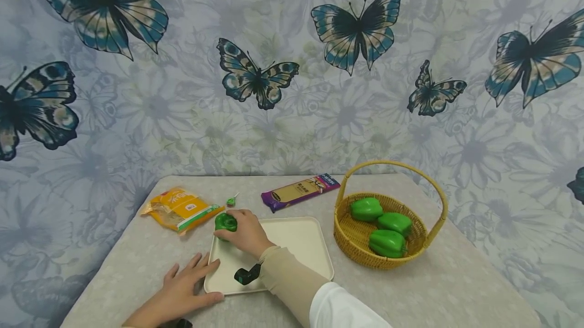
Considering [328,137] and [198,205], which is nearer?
[198,205]

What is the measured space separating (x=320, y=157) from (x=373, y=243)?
396 millimetres

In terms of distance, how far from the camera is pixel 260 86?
0.655 metres

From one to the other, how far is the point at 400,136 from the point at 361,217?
1.296ft

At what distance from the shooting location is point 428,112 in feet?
2.670

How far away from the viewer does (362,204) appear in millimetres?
681

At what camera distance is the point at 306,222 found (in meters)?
0.659

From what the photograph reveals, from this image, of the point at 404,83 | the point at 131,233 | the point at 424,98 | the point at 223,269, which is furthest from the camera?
the point at 424,98

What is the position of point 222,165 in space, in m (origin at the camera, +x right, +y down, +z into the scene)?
(-0.286, 0.013, 0.827)

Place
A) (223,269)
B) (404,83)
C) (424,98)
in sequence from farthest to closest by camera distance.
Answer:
(424,98) → (404,83) → (223,269)

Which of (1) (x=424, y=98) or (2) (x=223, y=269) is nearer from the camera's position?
(2) (x=223, y=269)

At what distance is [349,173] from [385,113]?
1.111 feet

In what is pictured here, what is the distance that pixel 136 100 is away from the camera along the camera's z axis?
2.097ft

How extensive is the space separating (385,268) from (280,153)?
1.704 feet

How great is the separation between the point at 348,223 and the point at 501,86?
0.568 meters

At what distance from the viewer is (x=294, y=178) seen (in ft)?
2.869

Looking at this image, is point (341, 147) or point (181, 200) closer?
point (181, 200)

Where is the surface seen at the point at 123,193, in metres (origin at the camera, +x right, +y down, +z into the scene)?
(-0.495, 0.097, 0.621)

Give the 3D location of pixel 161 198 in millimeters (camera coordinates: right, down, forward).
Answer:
(-415, 121, 666)

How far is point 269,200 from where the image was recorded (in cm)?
71.7

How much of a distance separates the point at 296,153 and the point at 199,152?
1.146ft

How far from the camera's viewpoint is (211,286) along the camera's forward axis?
0.481 m

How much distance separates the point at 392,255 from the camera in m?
0.545
